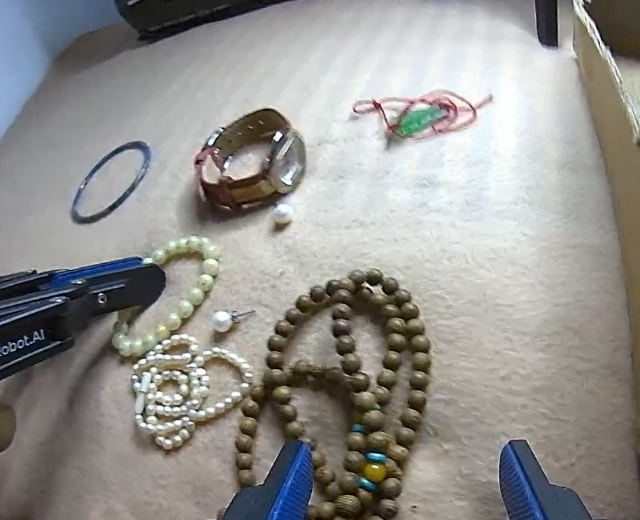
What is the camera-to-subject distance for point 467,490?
4.51 inches

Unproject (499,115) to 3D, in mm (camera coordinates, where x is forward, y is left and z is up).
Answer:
(202, -88, 78)

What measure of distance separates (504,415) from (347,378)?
0.06 meters

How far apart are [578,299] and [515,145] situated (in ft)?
0.28

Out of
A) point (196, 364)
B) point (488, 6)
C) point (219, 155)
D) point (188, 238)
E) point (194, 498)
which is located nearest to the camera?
point (194, 498)

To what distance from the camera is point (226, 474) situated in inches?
5.57

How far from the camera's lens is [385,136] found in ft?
0.70

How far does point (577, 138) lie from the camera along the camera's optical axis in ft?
0.59

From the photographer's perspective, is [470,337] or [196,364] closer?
[470,337]

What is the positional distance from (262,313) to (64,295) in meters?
0.08

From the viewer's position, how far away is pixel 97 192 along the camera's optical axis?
0.28 m

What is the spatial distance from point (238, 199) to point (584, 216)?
0.517 feet

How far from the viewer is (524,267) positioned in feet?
0.49

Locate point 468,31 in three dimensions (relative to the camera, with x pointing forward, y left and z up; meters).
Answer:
(0.264, -0.095, 0.167)

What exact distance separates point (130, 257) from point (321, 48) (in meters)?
0.20

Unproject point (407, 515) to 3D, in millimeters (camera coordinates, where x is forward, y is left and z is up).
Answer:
(116, -25, -80)

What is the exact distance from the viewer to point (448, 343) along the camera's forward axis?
0.470 ft

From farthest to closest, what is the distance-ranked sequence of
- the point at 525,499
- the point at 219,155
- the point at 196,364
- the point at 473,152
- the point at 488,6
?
the point at 488,6
the point at 219,155
the point at 473,152
the point at 196,364
the point at 525,499

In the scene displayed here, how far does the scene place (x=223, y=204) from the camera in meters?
0.21

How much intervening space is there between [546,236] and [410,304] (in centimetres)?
6.3

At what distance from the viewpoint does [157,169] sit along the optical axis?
0.26 metres

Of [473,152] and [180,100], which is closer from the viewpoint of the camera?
[473,152]
